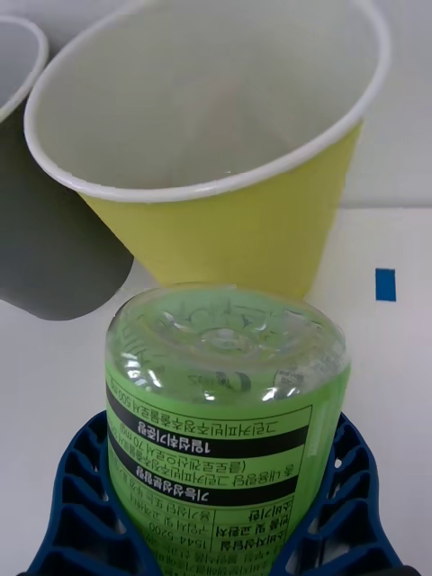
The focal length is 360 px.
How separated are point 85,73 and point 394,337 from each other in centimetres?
33.9

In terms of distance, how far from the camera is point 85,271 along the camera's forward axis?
1.161 ft

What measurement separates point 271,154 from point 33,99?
0.213 m

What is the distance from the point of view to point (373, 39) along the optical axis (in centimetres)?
18.8

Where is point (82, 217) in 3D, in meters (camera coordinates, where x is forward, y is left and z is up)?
(0.315, 0.116, 0.065)

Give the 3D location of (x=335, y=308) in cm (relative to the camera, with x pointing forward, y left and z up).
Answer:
(35.9, -12.5, -1.8)

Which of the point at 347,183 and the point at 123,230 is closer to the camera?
the point at 123,230

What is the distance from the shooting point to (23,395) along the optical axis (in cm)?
37.1

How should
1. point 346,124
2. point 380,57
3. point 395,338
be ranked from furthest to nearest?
point 395,338 → point 380,57 → point 346,124

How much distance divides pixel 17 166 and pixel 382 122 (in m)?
0.308

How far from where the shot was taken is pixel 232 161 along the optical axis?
1.184 ft

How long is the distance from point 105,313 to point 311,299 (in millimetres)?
229

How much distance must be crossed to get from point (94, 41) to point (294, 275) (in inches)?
8.69

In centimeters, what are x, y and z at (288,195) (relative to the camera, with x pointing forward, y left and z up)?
(16.9, -3.6, 4.5)

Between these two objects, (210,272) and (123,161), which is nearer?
(210,272)

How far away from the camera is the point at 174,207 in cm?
15.9

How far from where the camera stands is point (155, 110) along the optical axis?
294mm

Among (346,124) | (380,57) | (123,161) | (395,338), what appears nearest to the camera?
(346,124)

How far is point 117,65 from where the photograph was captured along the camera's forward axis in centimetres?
26.1

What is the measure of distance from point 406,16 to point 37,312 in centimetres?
42.0

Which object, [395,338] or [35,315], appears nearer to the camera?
[395,338]

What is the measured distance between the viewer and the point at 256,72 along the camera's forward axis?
282 millimetres

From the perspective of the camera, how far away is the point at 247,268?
22.4 cm
